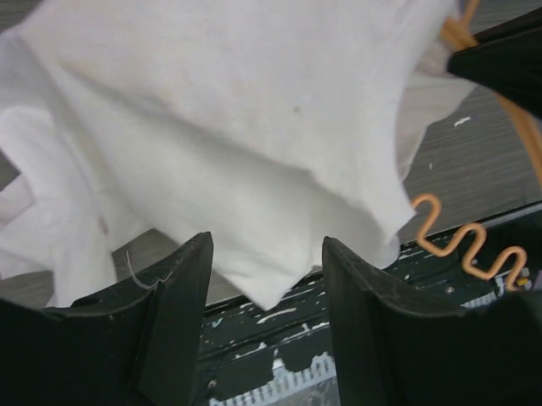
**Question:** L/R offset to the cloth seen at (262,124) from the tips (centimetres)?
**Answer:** left 0.3

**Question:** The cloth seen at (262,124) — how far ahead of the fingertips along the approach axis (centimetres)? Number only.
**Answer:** 7.5

